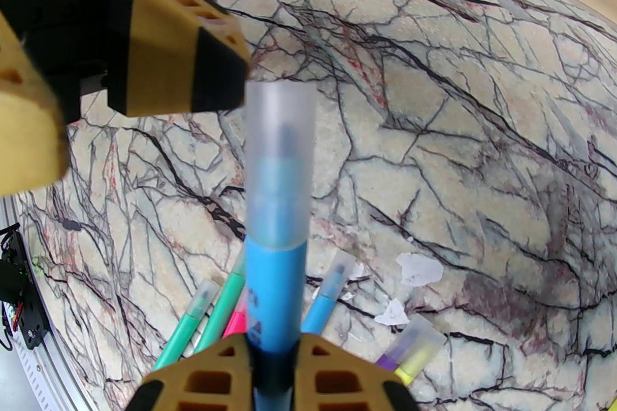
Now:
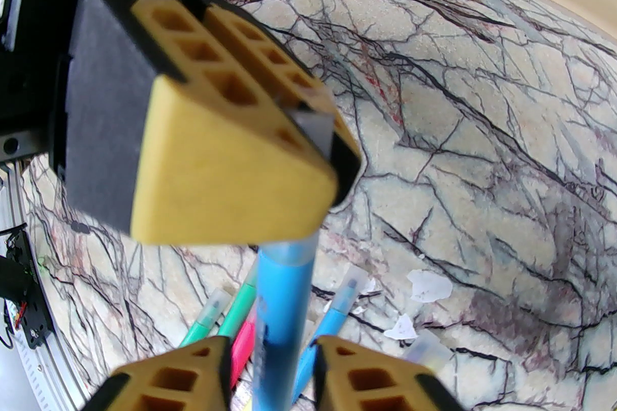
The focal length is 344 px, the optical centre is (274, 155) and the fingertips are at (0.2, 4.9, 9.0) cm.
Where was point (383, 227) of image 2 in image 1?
[369, 210]
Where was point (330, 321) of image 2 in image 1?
[319, 308]
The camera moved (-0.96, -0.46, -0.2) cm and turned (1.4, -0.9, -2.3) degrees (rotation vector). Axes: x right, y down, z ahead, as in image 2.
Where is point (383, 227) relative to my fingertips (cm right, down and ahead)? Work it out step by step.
In image 1: (369, 210)
Lens distortion: too large to triangulate
Depth by eye ≈ 25.0 cm
Right of the camera ≈ 8.4 cm
Down from the camera ≈ 5.5 cm
From the fingertips = (right, down, depth) − fingertips = (8.4, 5.5, 25.0) − (0.2, 4.9, 9.0) = (8.2, 0.6, 16.0) cm
Between the fingers? no
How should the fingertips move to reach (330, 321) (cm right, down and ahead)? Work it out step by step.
In image 1: (319, 308)
Lens distortion: too large to triangulate
Depth by eye ≈ 21.8 cm
Right of the camera ≈ 3.9 cm
Down from the camera ≈ 11.8 cm
From the fingertips = (right, down, depth) − fingertips = (3.9, 11.8, 21.8) − (0.2, 4.9, 9.0) = (3.7, 6.9, 12.8) cm
Between the fingers? no
